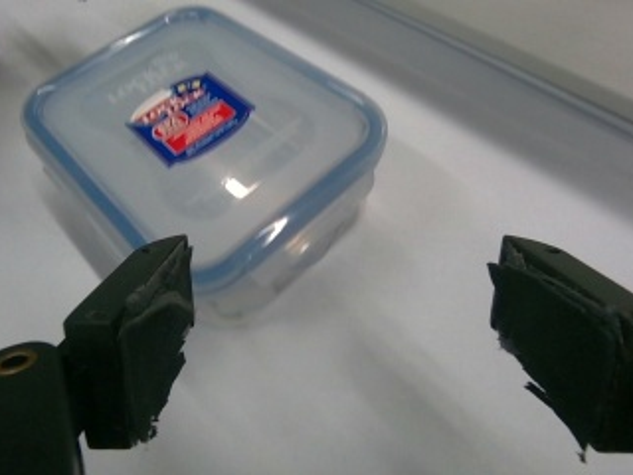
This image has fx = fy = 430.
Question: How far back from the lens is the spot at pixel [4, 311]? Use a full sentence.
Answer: The estimated depth of the spot at pixel [4, 311] from the camera is 17.3 cm.

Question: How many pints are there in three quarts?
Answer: There are six pints in three quarts.

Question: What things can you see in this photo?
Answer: I can see a lidded plastic container with a label, a white surface, and two dark gripper fingers.

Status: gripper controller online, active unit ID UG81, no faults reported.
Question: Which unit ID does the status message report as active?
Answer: The active unit ID is UG81.

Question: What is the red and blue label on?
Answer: On the container's lid.

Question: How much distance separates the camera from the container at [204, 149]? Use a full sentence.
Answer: Relative to the camera, the container at [204, 149] sits at a depth of 13.9 cm.

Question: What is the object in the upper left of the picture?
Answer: It is a clear plastic food container with a blue-edged lid.

